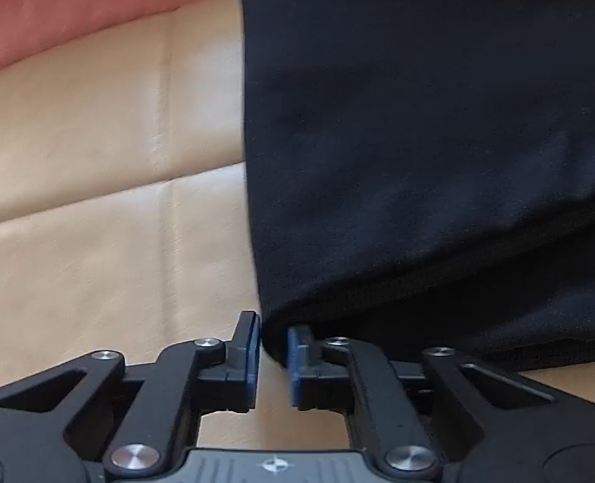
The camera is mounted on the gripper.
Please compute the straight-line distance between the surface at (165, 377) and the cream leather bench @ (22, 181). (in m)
0.197m

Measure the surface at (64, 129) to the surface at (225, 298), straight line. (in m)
0.147m

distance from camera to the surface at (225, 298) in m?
0.176m

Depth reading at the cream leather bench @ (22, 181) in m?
0.225m

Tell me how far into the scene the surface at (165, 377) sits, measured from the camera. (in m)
0.085m

